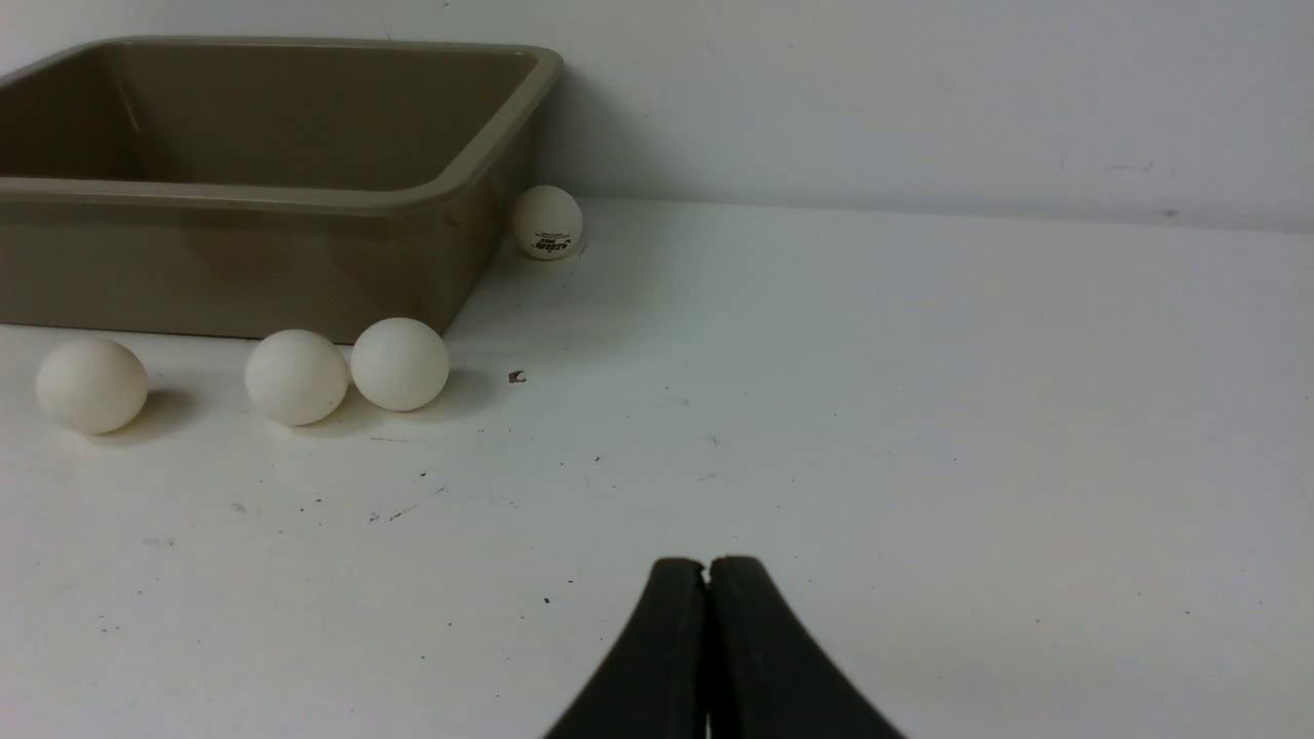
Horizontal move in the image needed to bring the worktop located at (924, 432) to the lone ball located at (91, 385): left.
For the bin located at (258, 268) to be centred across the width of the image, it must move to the right.
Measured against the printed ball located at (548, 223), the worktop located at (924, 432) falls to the right in the image.
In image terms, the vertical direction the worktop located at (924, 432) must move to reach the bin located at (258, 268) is up.
